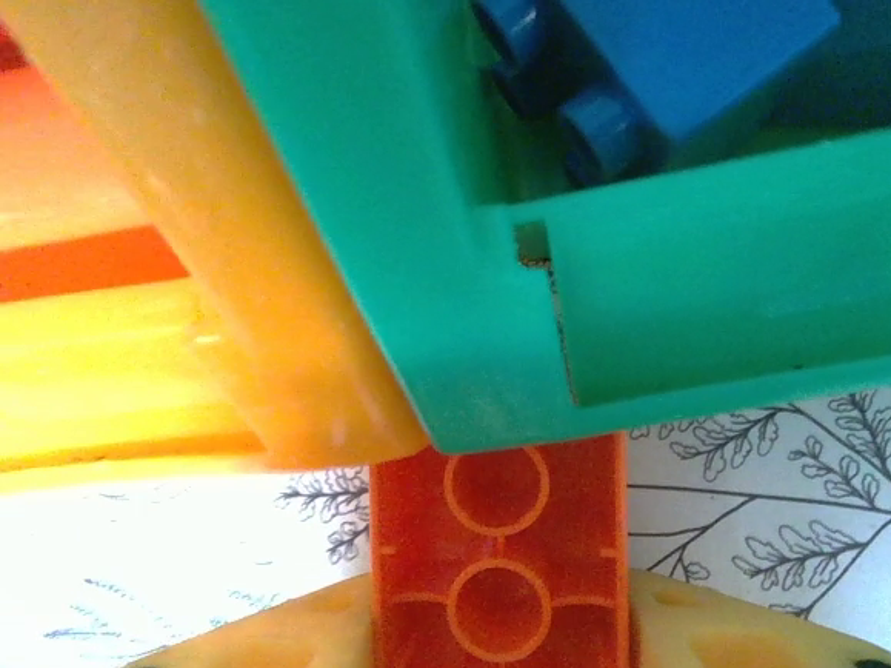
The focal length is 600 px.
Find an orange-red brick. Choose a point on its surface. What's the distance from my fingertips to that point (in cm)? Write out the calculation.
Where the fingertips would meet: pixel (504, 597), depth ≈ 9.3 cm
Orange-red brick: pixel (500, 571), depth ≈ 8.0 cm
Ahead = object depth − fingertip depth = 8.0 − 9.3 = -1.3 cm
Right of the fingertips ≈ -0.1 cm
Down from the fingertips ≈ -0.9 cm
Distance = √(ahead² + right² + down²) = √((-1.3)² + (-0.1)² + (-0.9)²) = 1.6 cm
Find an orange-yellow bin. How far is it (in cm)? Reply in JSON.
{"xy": [233, 277], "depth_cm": 4.6}
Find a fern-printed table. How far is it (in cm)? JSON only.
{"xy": [800, 510], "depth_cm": 9.0}
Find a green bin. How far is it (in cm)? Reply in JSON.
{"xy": [693, 277], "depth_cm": 4.8}
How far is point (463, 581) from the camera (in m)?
0.076
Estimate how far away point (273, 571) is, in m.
0.103
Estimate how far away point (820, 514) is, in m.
0.089
